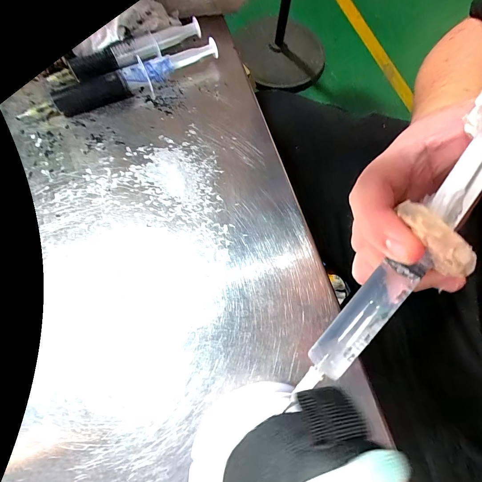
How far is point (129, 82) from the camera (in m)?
0.240
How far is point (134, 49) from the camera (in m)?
0.248
